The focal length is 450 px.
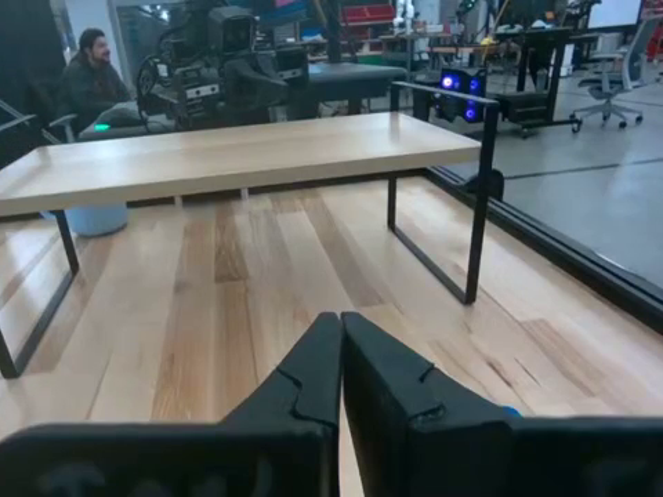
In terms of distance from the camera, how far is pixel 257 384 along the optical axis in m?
0.337

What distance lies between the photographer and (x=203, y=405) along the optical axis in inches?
12.45

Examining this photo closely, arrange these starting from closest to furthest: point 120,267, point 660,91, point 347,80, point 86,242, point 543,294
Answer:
point 543,294 < point 120,267 < point 86,242 < point 347,80 < point 660,91

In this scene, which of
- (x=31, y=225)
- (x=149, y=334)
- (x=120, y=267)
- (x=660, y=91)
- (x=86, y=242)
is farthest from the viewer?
(x=660, y=91)

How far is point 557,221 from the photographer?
265.4 cm

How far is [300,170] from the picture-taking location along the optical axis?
1.071ft

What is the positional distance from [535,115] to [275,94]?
389.0cm

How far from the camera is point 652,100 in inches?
200.33

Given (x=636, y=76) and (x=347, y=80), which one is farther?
(x=636, y=76)

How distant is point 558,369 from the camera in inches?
13.71

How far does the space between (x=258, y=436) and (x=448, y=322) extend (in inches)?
15.37

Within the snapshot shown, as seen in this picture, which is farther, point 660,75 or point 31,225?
point 660,75

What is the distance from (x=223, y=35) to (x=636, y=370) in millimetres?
534

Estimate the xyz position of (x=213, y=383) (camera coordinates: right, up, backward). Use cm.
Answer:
(-9.1, -10.3, -33.7)

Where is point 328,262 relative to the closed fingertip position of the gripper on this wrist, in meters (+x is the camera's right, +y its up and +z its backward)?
(-0.007, 0.002, -0.406)

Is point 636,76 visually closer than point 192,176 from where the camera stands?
No

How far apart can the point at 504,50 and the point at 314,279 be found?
447.4 cm

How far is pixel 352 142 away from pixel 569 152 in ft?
12.217

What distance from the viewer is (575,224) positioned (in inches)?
102.75

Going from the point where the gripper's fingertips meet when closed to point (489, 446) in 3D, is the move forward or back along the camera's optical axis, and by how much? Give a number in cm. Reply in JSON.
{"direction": "back", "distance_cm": 6.8}

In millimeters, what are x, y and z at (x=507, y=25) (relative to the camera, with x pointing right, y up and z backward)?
(1465, 1868, -3874)

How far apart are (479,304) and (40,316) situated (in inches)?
16.83

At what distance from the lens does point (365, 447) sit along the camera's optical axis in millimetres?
82

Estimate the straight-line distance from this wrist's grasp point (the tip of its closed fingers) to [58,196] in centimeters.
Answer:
26.5

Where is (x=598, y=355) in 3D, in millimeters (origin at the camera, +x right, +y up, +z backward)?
(205, -83, -361)

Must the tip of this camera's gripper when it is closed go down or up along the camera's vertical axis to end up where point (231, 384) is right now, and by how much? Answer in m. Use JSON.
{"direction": "down", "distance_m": 0.085}

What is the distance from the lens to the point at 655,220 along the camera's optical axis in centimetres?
264.2
